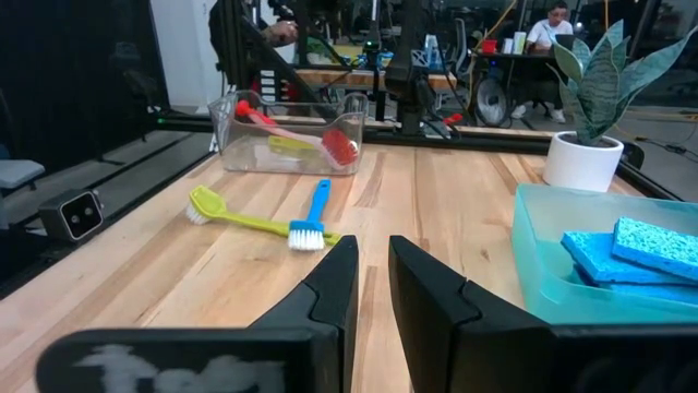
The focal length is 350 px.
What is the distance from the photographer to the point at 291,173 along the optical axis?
593 mm

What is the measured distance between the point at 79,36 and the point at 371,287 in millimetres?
3396

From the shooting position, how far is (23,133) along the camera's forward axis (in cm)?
237.3

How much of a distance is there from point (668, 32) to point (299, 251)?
4.436m

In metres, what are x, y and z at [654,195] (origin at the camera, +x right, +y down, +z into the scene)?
(0.460, 0.001, 0.525)

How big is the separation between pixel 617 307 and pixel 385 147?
0.519 metres

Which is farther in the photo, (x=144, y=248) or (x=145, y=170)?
(x=145, y=170)

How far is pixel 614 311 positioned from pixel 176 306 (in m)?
0.350

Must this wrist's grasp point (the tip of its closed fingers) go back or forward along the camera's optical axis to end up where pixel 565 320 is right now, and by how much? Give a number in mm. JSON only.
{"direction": "forward", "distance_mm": 160}

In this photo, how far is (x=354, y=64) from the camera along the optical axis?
6.214 ft

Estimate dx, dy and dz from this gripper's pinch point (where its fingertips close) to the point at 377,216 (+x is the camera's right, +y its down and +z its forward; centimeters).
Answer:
(3.0, 0.9, 36.0)

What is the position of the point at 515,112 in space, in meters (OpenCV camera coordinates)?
(1.880, -0.924, 3.955)

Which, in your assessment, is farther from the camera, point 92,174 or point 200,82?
point 200,82

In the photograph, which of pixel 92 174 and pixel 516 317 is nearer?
pixel 516 317

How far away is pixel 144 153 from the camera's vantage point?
3163 millimetres

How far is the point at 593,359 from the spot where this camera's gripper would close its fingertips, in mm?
76

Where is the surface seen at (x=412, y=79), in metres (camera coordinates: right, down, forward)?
(0.124, -0.220, 0.671)

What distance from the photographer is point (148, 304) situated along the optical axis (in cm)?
31.5

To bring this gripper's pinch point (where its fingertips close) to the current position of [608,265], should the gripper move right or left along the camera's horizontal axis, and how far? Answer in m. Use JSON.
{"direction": "right", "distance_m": 0.214}

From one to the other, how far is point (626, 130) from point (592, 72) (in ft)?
15.453

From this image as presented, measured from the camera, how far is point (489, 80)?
3.600 meters

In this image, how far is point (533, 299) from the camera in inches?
11.70

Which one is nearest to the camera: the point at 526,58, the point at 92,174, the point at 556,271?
the point at 556,271

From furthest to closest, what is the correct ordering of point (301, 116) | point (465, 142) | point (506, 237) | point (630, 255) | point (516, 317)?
point (465, 142) → point (301, 116) → point (506, 237) → point (630, 255) → point (516, 317)

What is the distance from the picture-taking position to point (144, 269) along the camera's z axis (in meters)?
0.359

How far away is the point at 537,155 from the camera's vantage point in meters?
0.700

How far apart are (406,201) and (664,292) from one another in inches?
11.48
